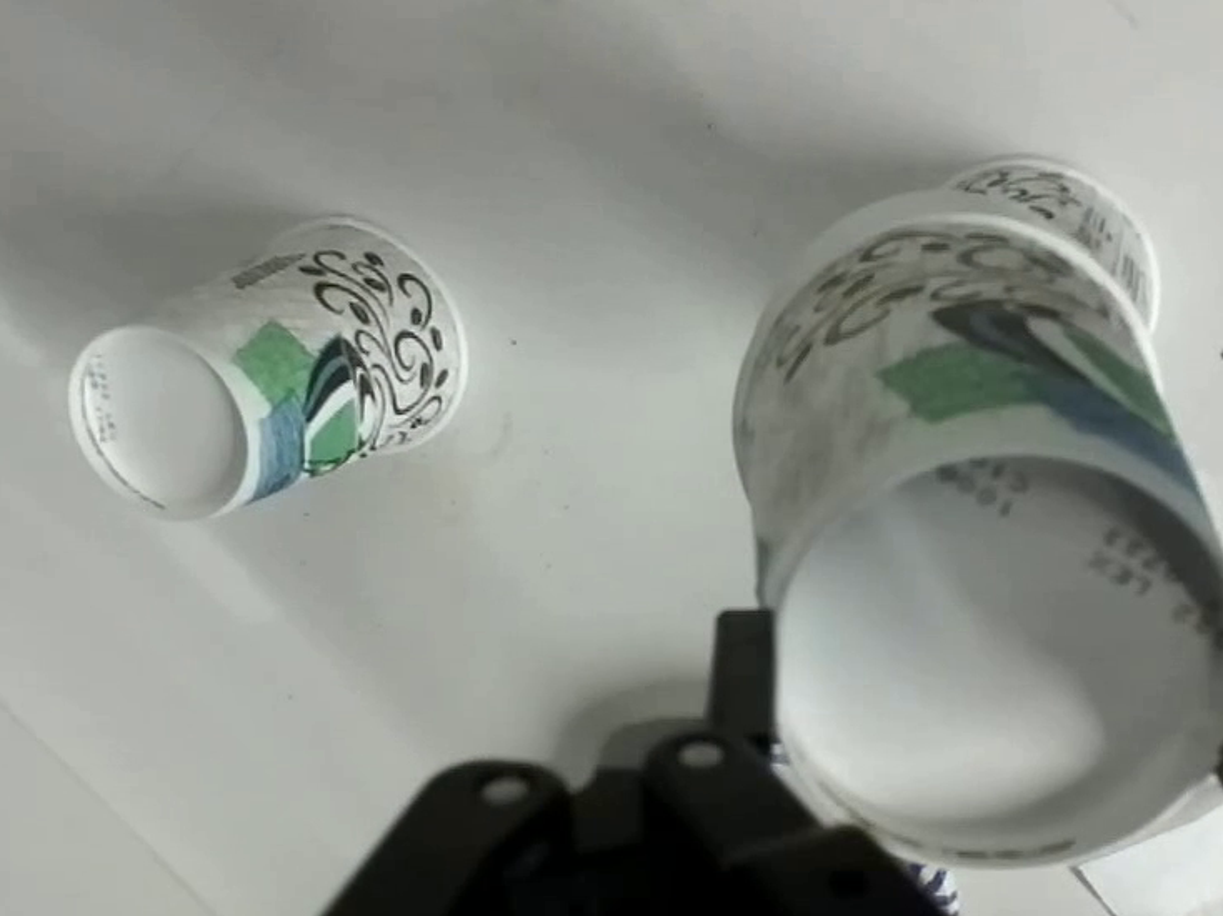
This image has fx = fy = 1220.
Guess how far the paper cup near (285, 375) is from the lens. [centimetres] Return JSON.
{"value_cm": 36.3}
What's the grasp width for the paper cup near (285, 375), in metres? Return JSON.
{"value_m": 0.067}
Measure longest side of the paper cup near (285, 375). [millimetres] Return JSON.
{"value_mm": 129}
